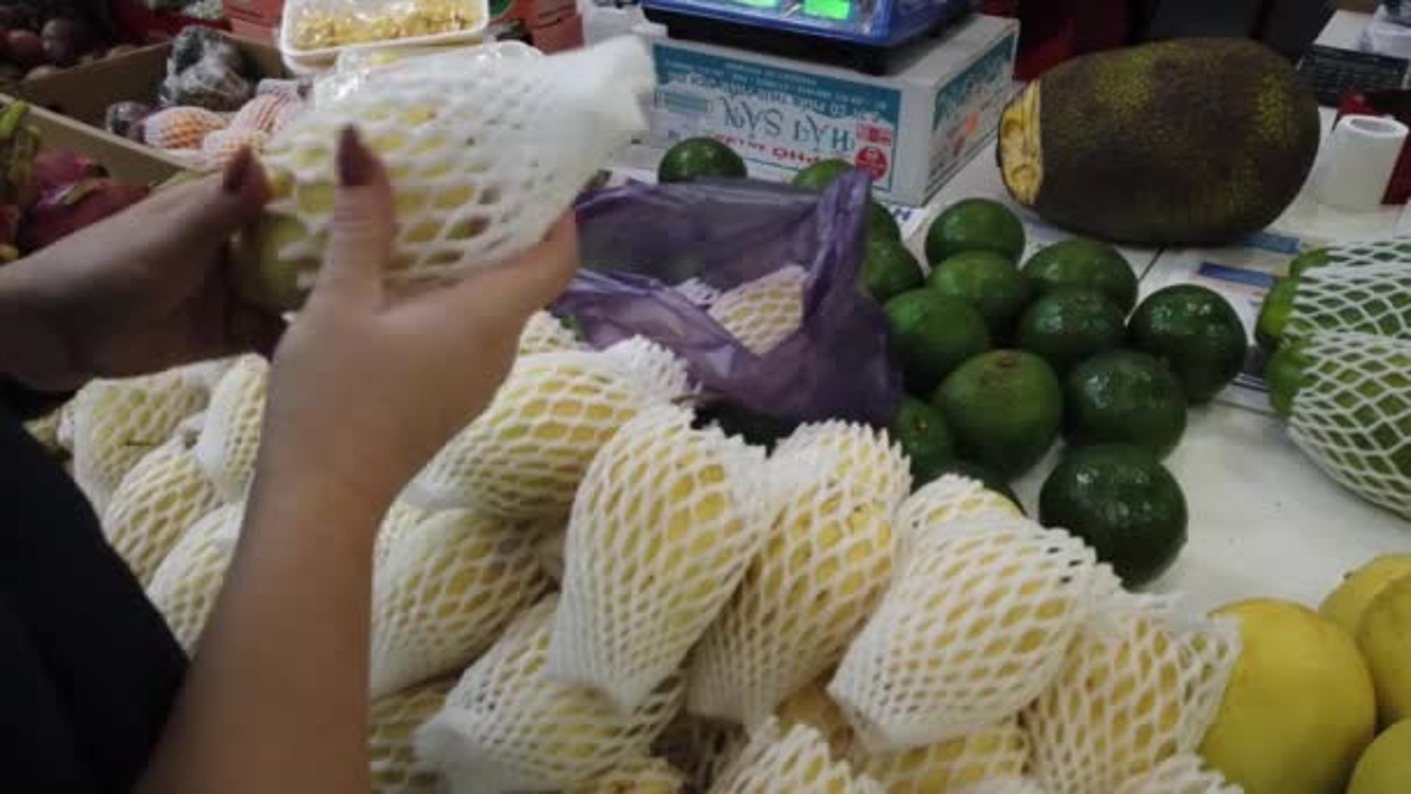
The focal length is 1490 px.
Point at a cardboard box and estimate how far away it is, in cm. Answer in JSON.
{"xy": [843, 105], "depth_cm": 139.7}
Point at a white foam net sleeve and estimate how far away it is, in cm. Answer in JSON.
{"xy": [462, 149], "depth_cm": 65.5}
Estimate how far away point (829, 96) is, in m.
1.401
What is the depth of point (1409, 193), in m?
1.347
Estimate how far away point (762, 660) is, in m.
0.708
